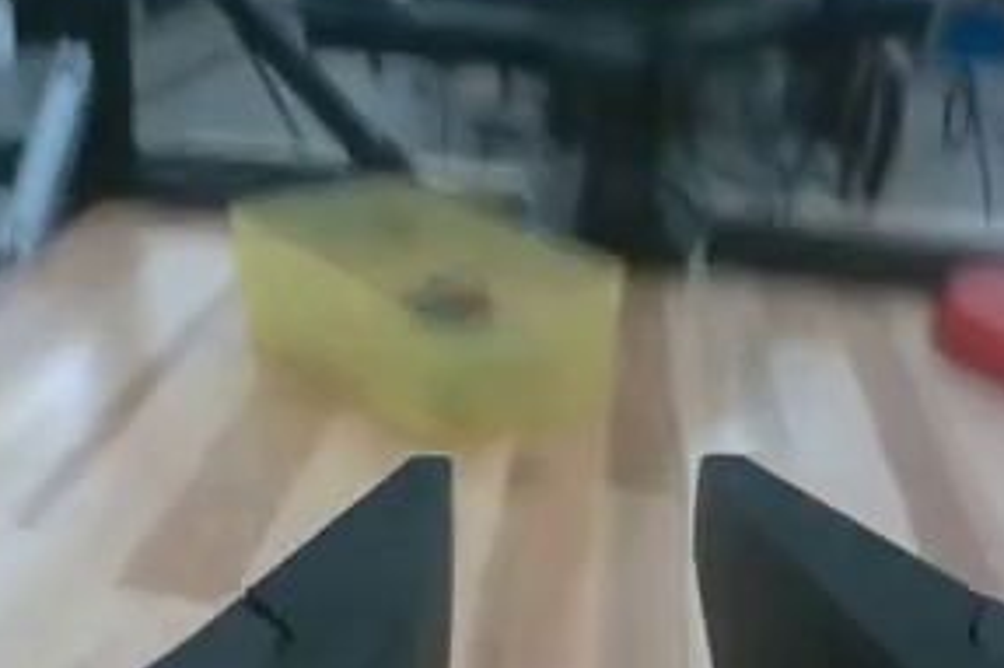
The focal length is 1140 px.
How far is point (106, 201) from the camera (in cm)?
80.2
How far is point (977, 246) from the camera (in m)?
0.79
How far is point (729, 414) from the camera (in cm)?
57.3
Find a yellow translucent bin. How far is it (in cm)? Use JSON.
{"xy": [351, 292], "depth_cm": 52.3}
